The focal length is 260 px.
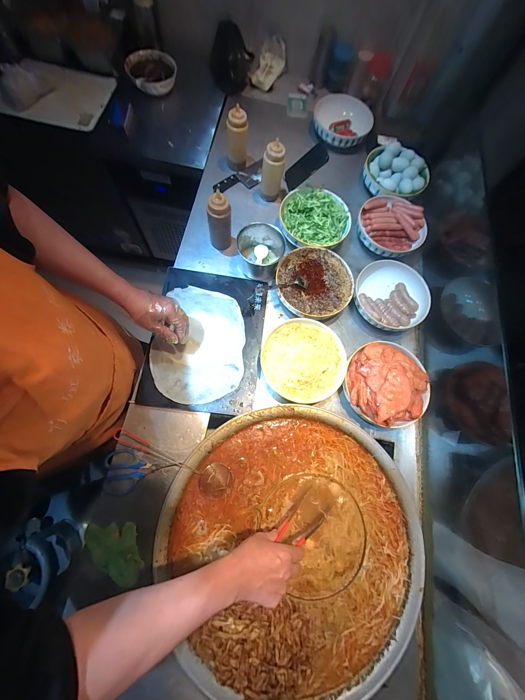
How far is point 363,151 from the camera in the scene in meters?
1.01

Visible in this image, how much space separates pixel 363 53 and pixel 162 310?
1.34 metres

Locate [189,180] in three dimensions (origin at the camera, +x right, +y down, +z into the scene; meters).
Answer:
(-0.262, -0.612, 0.945)

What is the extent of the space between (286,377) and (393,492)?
380 millimetres

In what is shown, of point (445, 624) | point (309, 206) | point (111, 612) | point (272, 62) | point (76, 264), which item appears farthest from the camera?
point (272, 62)

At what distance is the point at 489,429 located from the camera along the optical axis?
0.65m

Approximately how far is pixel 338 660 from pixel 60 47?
192.0cm

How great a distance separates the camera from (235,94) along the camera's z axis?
103.1 cm

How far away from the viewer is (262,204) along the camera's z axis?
909 mm

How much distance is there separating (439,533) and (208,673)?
0.95m

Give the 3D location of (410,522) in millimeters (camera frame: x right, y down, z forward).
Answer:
(346, 404, 613)

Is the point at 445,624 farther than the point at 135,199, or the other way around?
the point at 135,199

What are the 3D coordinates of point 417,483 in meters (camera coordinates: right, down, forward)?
(0.407, 0.350, 0.686)

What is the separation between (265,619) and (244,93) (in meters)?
1.59

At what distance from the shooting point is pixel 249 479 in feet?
2.01

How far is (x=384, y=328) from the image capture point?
771 millimetres

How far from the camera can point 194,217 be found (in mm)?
856

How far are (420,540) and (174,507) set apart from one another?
0.57 metres

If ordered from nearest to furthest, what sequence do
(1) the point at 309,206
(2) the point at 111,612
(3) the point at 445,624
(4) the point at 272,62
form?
(2) the point at 111,612 → (3) the point at 445,624 → (1) the point at 309,206 → (4) the point at 272,62

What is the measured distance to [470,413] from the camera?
0.70 metres

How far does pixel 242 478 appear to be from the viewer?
0.61 metres

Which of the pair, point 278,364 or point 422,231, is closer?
point 278,364

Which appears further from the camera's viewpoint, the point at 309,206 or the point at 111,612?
the point at 309,206
